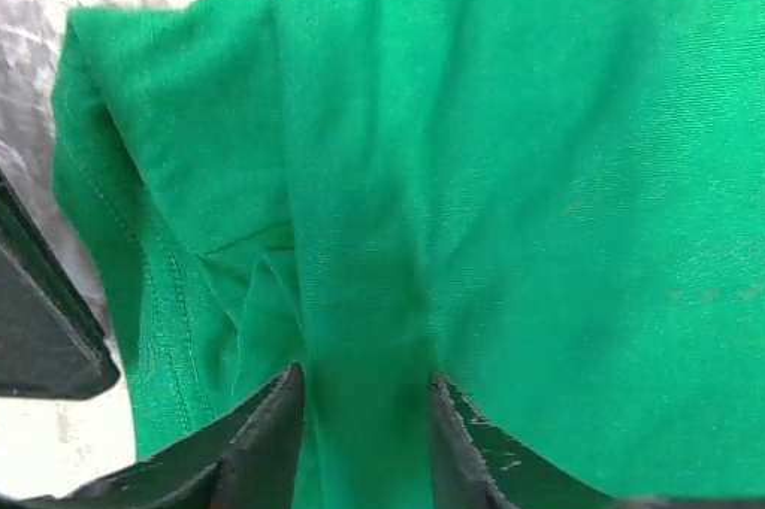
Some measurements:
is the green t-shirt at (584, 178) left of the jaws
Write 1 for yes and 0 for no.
0
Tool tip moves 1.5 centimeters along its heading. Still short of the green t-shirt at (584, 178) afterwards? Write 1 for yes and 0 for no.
1
